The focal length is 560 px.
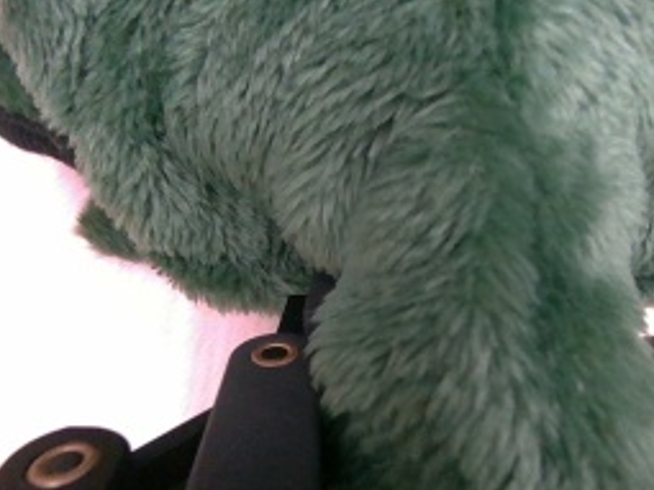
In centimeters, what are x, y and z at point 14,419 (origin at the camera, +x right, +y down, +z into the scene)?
(-6.8, 3.8, 13.2)

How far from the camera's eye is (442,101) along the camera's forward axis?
0.068 metres

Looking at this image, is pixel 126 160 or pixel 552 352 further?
pixel 126 160

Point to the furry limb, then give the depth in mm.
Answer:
(491, 411), 58 mm

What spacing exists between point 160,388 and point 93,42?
0.253 feet

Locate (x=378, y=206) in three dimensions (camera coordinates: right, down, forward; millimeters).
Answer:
(7, -5, 72)

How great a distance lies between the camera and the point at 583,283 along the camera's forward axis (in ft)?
0.208

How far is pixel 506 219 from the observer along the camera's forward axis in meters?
0.064

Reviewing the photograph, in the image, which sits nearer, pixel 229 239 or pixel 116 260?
pixel 229 239

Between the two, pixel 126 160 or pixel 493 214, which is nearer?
pixel 493 214

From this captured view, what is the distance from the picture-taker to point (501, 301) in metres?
0.062

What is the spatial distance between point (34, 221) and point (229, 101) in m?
0.079

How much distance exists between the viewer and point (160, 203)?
3.57 inches

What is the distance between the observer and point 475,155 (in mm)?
66

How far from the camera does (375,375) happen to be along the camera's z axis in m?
0.066

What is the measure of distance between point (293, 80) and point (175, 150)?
0.023m

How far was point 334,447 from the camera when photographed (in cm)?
6.8
